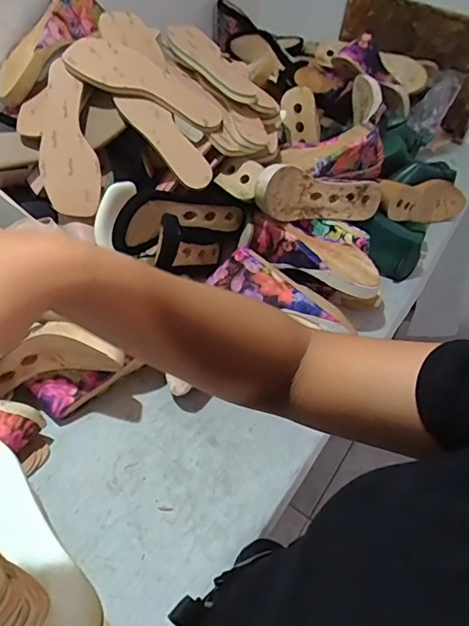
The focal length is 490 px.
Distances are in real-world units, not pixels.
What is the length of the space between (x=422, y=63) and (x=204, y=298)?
115.3 centimetres

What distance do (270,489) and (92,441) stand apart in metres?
0.235

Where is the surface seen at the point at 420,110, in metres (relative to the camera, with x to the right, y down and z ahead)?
(0.429, -0.465, 1.123)

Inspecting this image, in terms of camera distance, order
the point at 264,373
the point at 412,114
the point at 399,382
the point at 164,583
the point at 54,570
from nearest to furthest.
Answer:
the point at 399,382 < the point at 264,373 < the point at 54,570 < the point at 164,583 < the point at 412,114

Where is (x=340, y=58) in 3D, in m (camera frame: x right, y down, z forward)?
(0.218, -0.520, 1.001)

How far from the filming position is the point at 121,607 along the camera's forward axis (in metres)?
0.505

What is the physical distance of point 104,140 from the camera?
783mm

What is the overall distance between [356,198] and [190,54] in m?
0.361

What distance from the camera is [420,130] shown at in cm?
112.3

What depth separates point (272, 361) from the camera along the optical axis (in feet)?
1.070

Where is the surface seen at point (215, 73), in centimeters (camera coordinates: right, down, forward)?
(-3.0, -37.9, 77.5)

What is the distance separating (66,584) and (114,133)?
0.634 meters

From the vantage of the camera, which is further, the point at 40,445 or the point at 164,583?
the point at 40,445

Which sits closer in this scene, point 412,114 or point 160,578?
point 160,578

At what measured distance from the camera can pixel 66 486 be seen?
1.906 feet

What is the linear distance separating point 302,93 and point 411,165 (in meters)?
0.282

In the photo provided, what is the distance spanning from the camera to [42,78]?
29.63 inches

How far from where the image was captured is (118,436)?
0.642 meters

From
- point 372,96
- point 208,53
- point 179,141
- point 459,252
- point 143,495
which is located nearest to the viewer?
point 143,495

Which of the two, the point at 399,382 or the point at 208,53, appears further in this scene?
the point at 208,53

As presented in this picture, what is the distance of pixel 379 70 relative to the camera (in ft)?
3.447

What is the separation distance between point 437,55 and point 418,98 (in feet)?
0.611

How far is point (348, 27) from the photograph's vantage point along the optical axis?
127.8 cm
